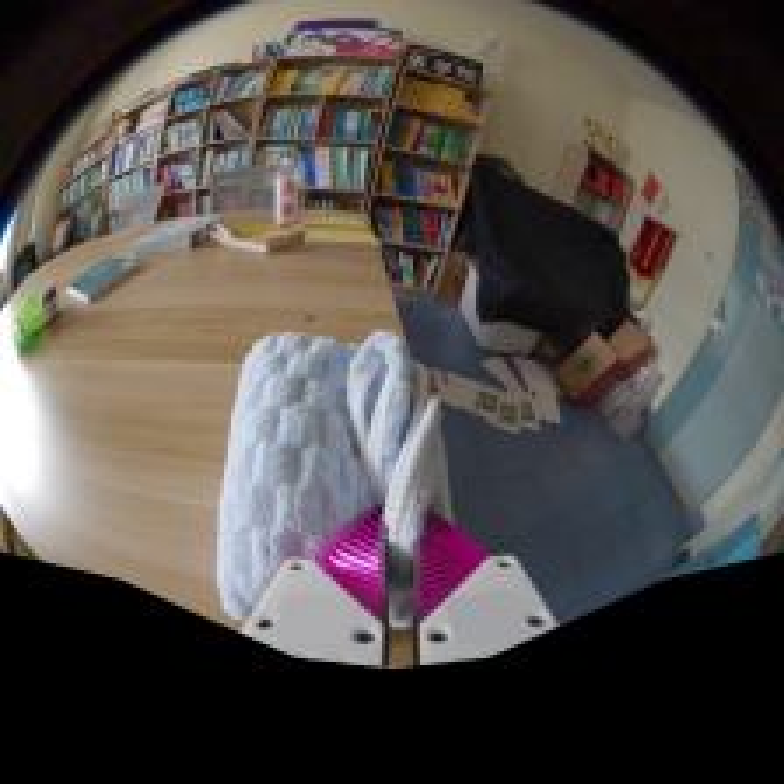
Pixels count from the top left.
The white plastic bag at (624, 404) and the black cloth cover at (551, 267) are 0.936 metres apart.
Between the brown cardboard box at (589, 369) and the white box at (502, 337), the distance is 0.581 metres.
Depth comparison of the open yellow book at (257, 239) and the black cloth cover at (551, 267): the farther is the black cloth cover.
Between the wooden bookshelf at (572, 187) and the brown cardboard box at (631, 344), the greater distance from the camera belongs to the wooden bookshelf.
